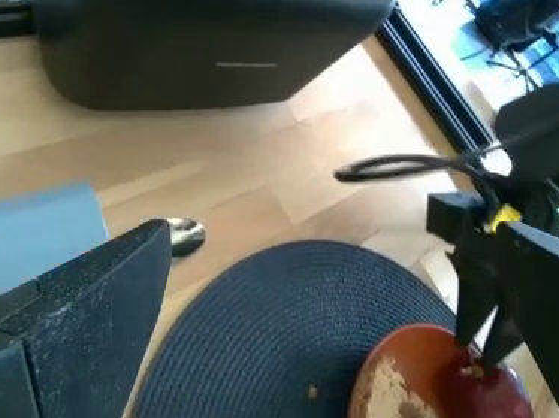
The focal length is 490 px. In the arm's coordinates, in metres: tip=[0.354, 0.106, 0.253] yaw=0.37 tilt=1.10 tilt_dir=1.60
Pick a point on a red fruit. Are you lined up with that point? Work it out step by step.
Red fruit: pixel (485, 394)
Where the gripper would land, going straight down: (63, 406)
Error right in the picture ~ 0.310 m
Error up in the picture ~ 0.029 m
Picture right, in the arm's axes = (cos(yaw), sin(yaw)) = (cos(0.37), sin(0.37)) = (0.932, 0.362)
Picture up, in the arm's axes = (-sin(yaw), cos(yaw)) = (-0.362, 0.932)
Move = error right * picture right + error up * picture up = 0.310 * (0.932, 0.362) + 0.029 * (-0.362, 0.932) = (0.278, 0.139) m
Goal = tip + move = (0.354, 0.106) + (0.278, 0.139) = (0.632, 0.245) m
Length of the move = sqrt(0.278**2 + 0.139**2) = 0.311 m
Lined up (within 0.02 m)? 0.311 >= 0.02, so no
